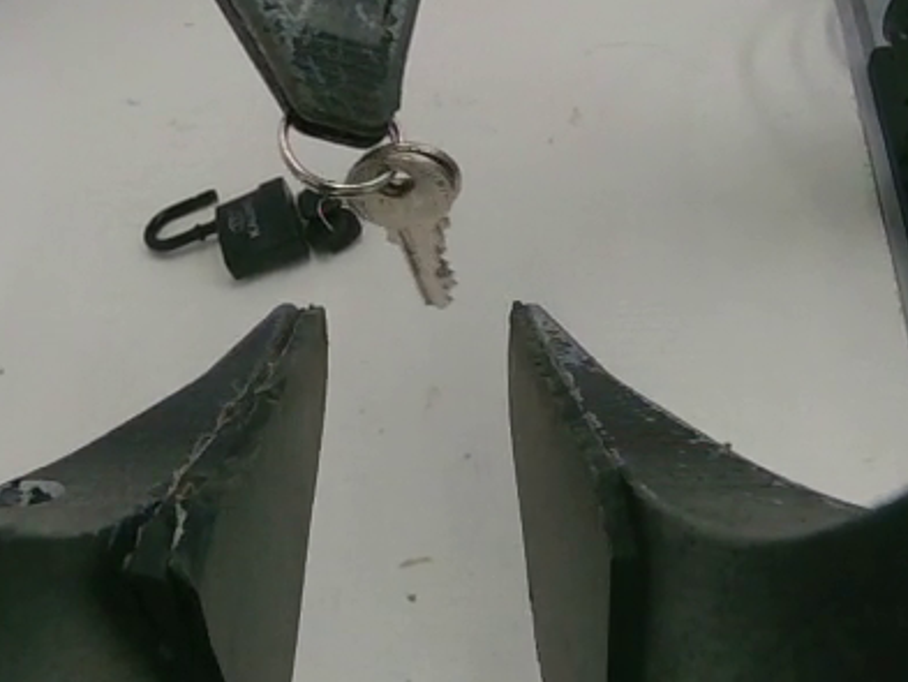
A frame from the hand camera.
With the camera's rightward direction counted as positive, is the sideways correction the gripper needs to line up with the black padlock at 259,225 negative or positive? Negative.
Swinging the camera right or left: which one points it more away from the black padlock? Right.
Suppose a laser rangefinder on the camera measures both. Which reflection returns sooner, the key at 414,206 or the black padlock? The key.
